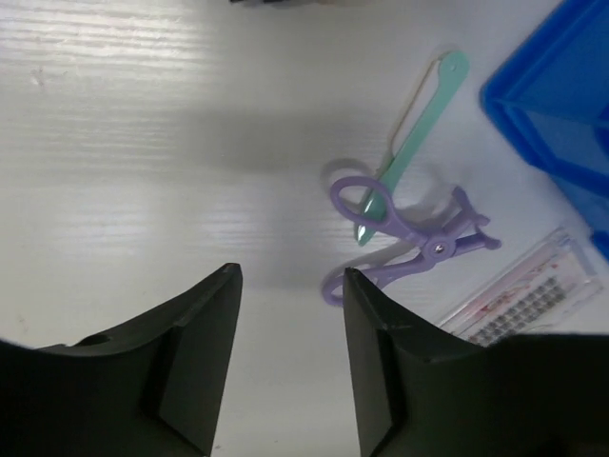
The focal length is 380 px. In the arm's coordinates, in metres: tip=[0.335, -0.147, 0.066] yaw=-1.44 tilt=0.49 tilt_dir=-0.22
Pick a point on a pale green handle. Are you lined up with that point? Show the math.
Pale green handle: pixel (453, 69)
Going straight down, the gripper lands at: (275, 222)
Gap right in the picture ≈ 0.087 m
Gap up in the picture ≈ 0.075 m
Picture right, in the arm's axes = (cos(yaw), sin(yaw)) = (cos(-1.44), sin(-1.44)) = (0.130, -0.991)
Picture up, in the arm's axes = (-sin(yaw), cos(yaw)) = (0.991, 0.130)
Move = gap right * picture right + gap up * picture up = 0.087 * (0.130, -0.991) + 0.075 * (0.991, 0.130) = (0.086, -0.076) m
Target = tip + move = (0.335, -0.147) + (0.086, -0.076) = (0.421, -0.223) m
Length of the move = sqrt(0.086^2 + (-0.076)^2) = 0.115 m
Lined up (within 0.02 m)? 0.115 >= 0.02, so no
